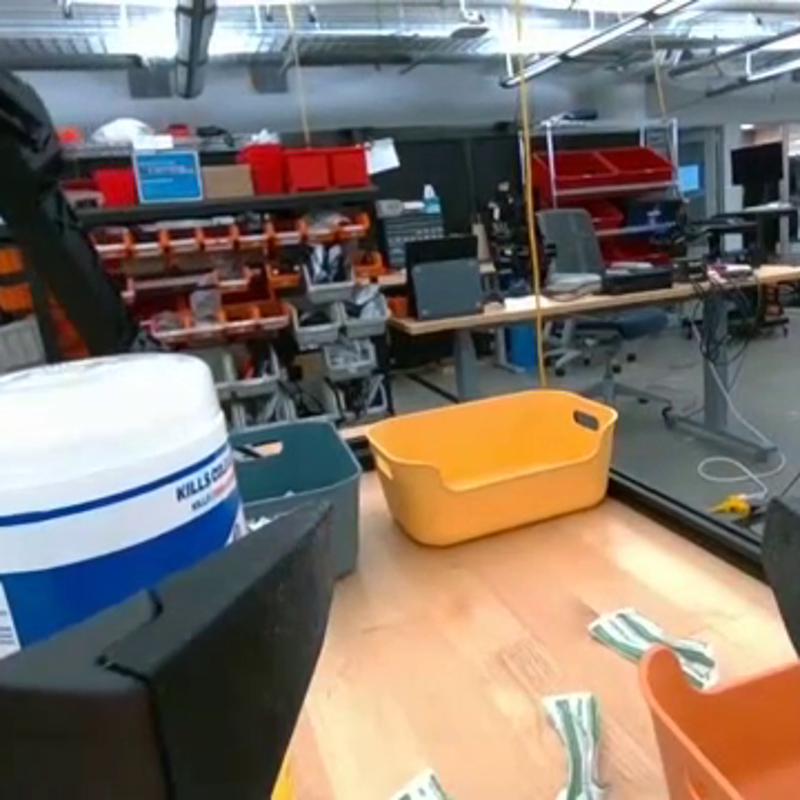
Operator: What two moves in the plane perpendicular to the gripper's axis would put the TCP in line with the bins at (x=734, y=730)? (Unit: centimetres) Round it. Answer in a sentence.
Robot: To center the bins at (x=734, y=730) on the tool axis, the gripper moves 10 centimetres to the right and 18 centimetres down.
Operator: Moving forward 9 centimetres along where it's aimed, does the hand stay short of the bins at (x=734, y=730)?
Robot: Yes.
